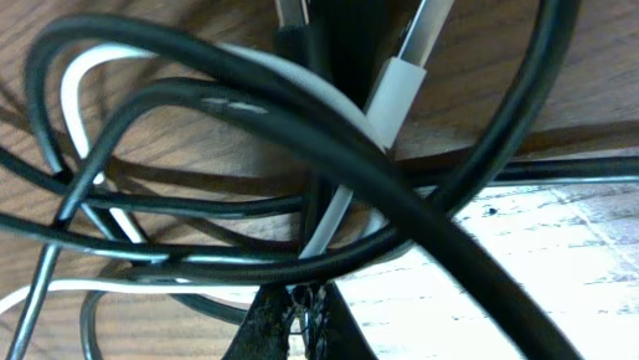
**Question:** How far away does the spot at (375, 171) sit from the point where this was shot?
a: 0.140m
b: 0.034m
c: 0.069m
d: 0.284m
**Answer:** c

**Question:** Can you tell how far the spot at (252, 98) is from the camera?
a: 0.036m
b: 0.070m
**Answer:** b

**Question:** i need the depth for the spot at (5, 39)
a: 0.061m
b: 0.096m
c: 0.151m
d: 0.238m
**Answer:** b

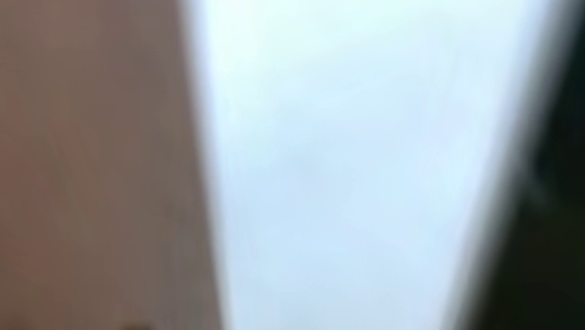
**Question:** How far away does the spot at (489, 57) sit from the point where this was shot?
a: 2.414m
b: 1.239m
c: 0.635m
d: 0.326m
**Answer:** c

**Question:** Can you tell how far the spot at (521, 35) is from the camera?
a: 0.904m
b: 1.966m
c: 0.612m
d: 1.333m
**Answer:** c

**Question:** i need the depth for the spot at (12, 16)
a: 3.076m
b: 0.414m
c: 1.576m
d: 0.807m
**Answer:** b

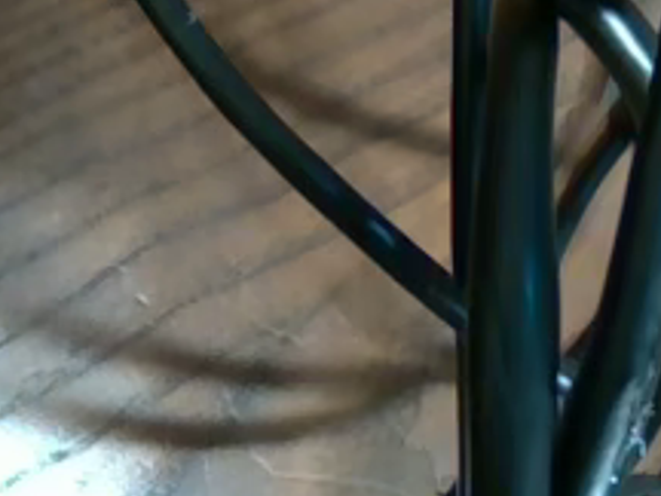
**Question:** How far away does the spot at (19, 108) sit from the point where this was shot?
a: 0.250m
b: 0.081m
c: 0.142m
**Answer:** c

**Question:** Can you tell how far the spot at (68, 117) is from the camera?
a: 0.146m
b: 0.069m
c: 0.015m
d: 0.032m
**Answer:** a

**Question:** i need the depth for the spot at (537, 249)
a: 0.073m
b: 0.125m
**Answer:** a

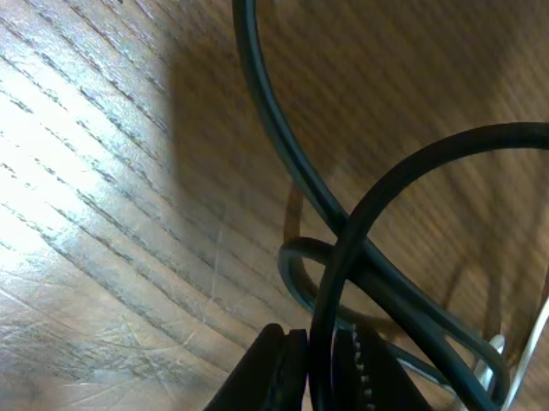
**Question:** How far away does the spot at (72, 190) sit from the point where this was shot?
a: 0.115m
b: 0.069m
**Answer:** a

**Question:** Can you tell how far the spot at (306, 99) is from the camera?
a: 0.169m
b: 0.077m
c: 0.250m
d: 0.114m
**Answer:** d

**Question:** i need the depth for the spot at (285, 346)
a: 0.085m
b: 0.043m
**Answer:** a

